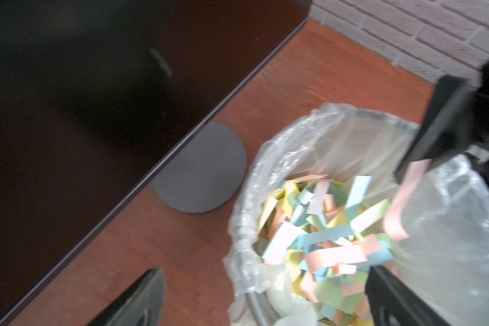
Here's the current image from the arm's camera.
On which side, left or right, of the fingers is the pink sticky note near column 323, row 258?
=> right
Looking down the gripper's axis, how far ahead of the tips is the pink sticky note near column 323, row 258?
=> roughly 114mm
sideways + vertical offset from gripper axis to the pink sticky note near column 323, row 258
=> right by 62mm and down by 142mm
